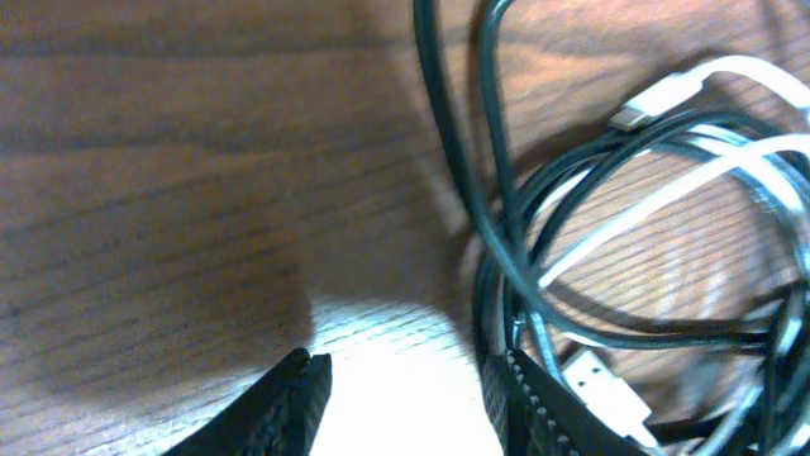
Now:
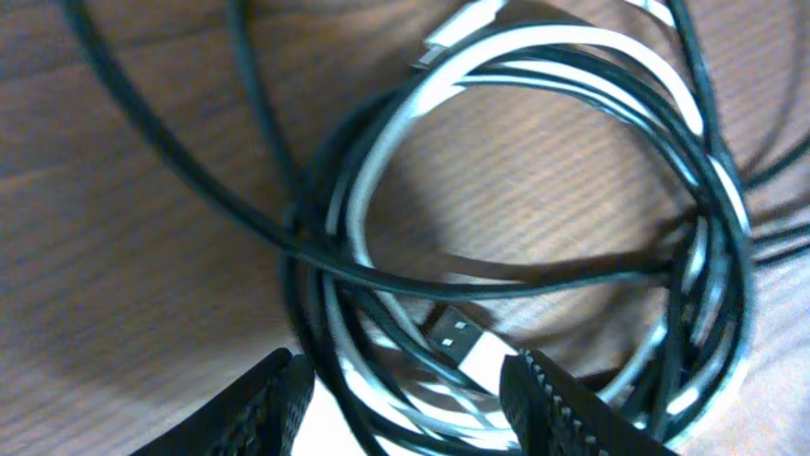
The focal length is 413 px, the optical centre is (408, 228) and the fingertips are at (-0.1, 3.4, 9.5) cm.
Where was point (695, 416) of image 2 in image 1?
out of view
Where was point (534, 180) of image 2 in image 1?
[670, 244]
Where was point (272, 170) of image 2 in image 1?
[451, 198]
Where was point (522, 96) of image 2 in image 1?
[690, 167]
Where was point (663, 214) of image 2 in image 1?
[758, 291]
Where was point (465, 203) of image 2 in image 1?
[612, 254]
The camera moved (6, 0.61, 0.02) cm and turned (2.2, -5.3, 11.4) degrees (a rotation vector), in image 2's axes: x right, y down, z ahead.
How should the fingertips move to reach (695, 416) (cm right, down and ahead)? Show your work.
In image 1: out of view, so can't triangulate
Depth by eye ~ 11.6 cm
Right of the camera = (x - centre x) * depth / focal length = (695 - 408) * 11.6 / 413 = 8.1 cm
Down from the camera = (y - centre y) * depth / focal length = (416 - 228) * 11.6 / 413 = 5.3 cm
Offset = (right, down, depth) - fingertips = (8.1, 5.3, 11.6) - (-0.1, 3.4, 9.5) = (8.2, 1.9, 2.1) cm
Between the fingers? no
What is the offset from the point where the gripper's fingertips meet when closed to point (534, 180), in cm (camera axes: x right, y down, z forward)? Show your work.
In image 1: (670, 244)
Lens distortion: small
Corrected for the turn = (670, 244) rotated by (-2.2, 5.3, -11.4) degrees = (726, 202)
Parallax in x = 726 - 534 = 192 px
Pixels from centre = 726 - 408 = 318 px
Depth = (focal length * move right - pixels from centre * move ahead) / parallax = (413 * 6 - 318 * 0.02) / 192 = (2478 - 6.36) / 192 = 2471.64 / 192 = 12.9 cm
Right of the camera = (x - centre x) * depth / focal length = (534 - 408) * 12.9 / 413 = 3.9 cm
Down from the camera = (y - centre y) * depth / focal length = (180 - 228) * 12.9 / 413 = -1.5 cm
Offset = (right, down, depth) - fingertips = (3.9, -1.5, 12.9) - (-0.1, 3.4, 9.5) = (4.0, -4.9, 3.4) cm
Between the fingers? no
